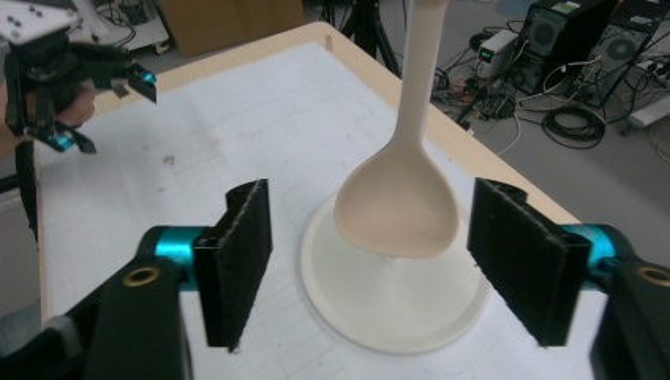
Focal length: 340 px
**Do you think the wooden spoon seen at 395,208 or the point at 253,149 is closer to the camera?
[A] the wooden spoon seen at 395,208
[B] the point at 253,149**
A

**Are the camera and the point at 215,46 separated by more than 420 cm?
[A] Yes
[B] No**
B

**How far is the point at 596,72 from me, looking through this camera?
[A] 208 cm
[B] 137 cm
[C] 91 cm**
B

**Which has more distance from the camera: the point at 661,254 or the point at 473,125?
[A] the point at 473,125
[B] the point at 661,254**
A

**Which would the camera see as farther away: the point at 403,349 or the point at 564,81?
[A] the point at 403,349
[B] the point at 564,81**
B

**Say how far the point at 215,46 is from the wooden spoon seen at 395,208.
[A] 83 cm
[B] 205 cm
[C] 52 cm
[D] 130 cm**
B

